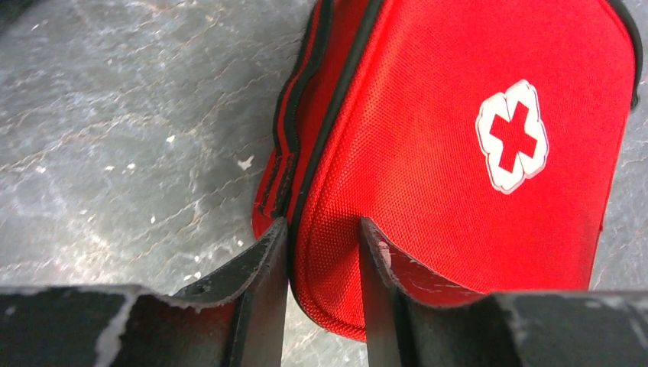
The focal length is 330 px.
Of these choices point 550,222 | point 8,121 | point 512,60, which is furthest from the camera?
point 550,222

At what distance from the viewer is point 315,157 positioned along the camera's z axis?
13.9 cm

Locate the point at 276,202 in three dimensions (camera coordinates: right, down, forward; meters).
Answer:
(-0.024, 0.008, 0.151)

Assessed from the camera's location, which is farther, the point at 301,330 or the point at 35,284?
the point at 301,330

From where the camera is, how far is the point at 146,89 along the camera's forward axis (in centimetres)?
18.9

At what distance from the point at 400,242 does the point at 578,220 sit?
164 mm

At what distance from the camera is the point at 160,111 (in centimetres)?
19.3

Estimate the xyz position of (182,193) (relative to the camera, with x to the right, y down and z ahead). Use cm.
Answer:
(-8.9, 0.6, 19.9)

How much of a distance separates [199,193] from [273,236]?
0.345 ft

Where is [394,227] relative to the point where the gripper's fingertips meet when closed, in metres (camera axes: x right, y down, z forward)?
(0.033, 0.002, 0.006)

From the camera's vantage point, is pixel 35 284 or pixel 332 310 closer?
pixel 332 310

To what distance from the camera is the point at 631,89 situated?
0.851ft

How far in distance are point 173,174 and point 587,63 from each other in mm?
289

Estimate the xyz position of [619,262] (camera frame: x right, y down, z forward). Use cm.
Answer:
(37.4, 10.0, 42.1)

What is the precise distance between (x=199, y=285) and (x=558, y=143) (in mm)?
239

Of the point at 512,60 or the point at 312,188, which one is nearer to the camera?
the point at 312,188

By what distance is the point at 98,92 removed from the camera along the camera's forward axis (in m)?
0.179

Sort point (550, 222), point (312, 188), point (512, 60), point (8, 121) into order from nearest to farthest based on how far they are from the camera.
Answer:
1. point (312, 188)
2. point (8, 121)
3. point (512, 60)
4. point (550, 222)

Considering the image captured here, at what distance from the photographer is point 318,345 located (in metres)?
0.240

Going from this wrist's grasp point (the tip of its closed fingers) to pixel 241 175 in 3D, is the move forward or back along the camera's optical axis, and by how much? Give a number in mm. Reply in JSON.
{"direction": "forward", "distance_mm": 65}

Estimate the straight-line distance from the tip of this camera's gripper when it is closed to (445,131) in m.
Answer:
0.080

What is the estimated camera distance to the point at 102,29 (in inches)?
7.05

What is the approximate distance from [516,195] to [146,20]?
241mm

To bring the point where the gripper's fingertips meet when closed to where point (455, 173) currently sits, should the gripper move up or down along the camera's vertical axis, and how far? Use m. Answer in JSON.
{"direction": "up", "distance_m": 0.024}

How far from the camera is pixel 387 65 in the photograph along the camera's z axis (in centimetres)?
15.1

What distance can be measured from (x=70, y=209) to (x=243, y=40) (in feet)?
0.460

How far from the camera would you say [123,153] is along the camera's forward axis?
18.5cm
